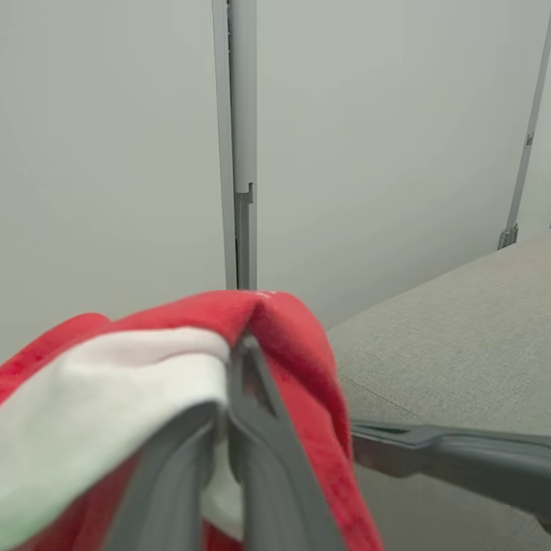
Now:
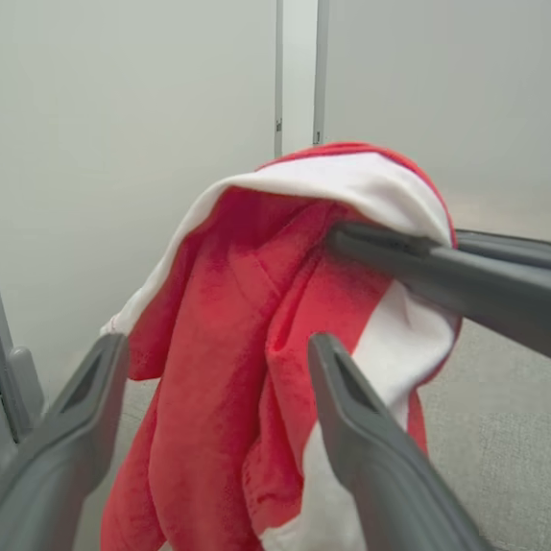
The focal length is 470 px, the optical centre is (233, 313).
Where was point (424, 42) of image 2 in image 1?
out of view
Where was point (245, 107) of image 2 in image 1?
[496, 120]
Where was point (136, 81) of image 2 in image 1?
[397, 98]
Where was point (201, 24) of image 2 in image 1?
[467, 41]
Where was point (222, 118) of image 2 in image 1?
[470, 131]
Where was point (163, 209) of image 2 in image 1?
[397, 216]
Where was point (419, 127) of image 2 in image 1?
out of view
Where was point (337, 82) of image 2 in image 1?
out of view
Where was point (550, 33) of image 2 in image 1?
out of view
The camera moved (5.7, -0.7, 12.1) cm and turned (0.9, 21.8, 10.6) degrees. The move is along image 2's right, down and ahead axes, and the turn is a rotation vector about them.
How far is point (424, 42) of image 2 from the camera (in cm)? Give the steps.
Match in image 1: out of view, so can't triangulate
Depth by eye: about 115.3 cm
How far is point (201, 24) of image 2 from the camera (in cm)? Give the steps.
Match in image 1: (467, 41)
Lens distortion: too large to triangulate
Depth by eye: about 99.9 cm
